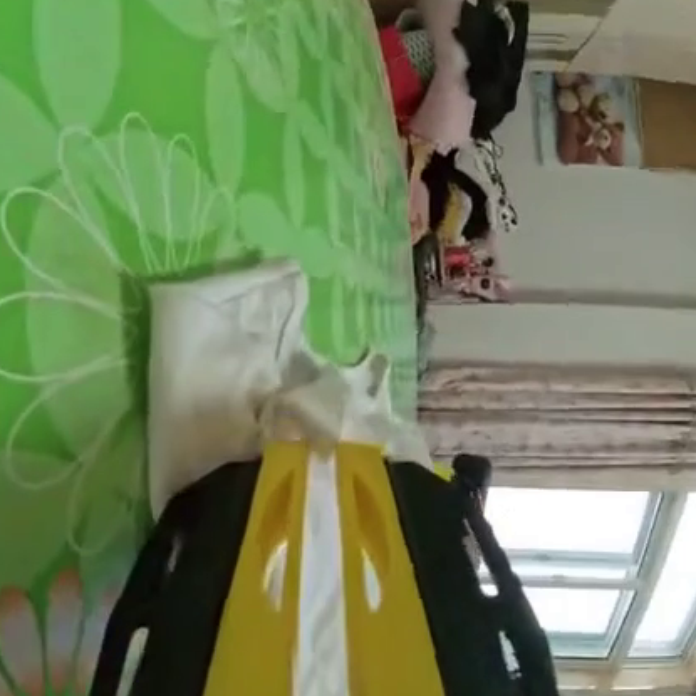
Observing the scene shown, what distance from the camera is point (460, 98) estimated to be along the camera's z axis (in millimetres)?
987

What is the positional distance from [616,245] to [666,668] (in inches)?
127.47

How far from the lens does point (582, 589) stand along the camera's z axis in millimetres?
2787

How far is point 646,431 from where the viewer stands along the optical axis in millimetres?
1924

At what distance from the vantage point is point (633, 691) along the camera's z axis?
8.400ft

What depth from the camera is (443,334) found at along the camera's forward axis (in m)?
2.239

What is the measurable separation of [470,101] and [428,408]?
1.429 meters

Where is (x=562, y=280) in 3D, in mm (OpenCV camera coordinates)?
(1019, -350, 2150)

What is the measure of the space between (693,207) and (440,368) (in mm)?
1508

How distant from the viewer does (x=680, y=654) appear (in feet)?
8.813

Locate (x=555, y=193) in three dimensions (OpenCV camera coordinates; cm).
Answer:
(96.8, -75.0, 208.2)

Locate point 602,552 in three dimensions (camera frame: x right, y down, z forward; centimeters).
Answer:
(179.5, 130.5, 276.5)

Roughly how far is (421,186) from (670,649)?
12.651 ft

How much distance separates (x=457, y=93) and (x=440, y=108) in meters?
0.052

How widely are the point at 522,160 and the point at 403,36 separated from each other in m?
1.290

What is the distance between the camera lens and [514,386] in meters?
2.059

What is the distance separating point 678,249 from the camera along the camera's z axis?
1.979 m

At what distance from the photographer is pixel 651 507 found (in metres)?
2.561
